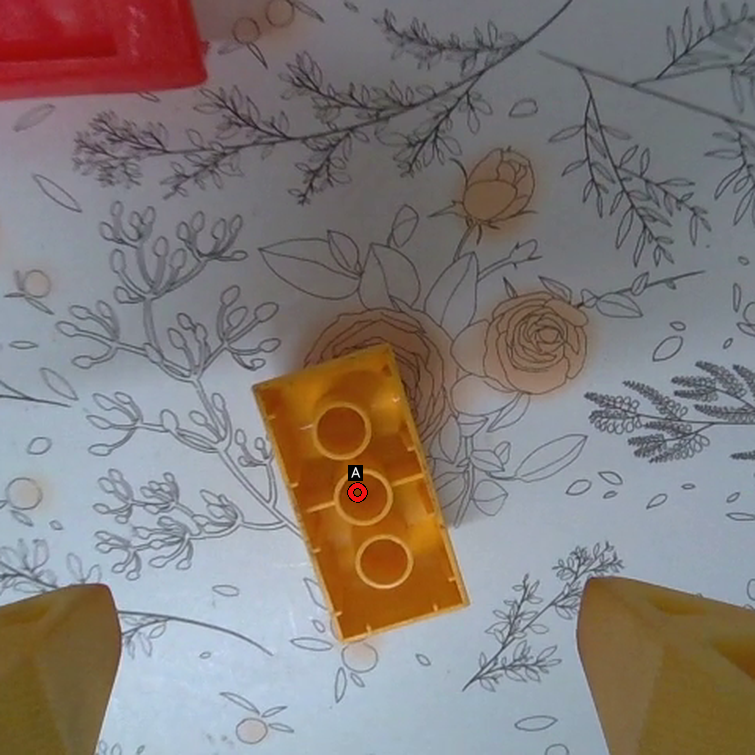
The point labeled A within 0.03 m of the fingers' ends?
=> no
